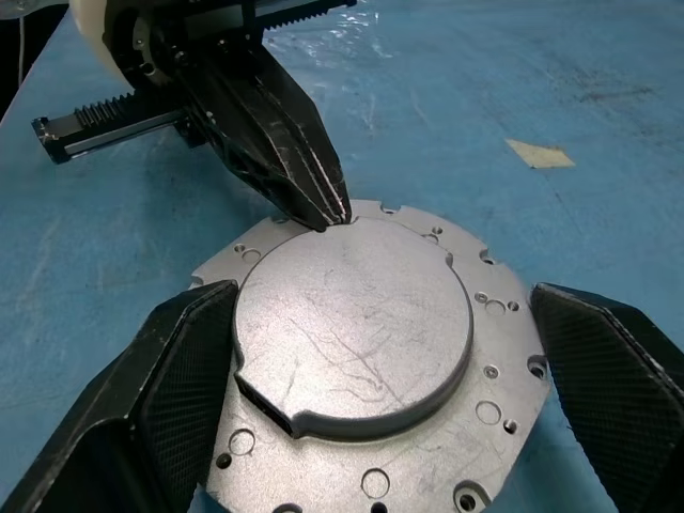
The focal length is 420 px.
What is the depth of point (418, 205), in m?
0.190
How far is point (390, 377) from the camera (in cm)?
8.1
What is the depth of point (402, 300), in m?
0.094
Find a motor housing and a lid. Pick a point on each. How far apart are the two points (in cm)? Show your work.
Motor housing: pixel (497, 381), depth ≈ 8.7 cm
Lid: pixel (353, 322), depth ≈ 9.1 cm
Difference across the image ≈ 3.2 cm
Depth difference = 9.1 − 8.7 = 0.4 cm
Distance = √(difference across the image² + depth difference²) = √(3.2² + 0.4²) = 3.2 cm
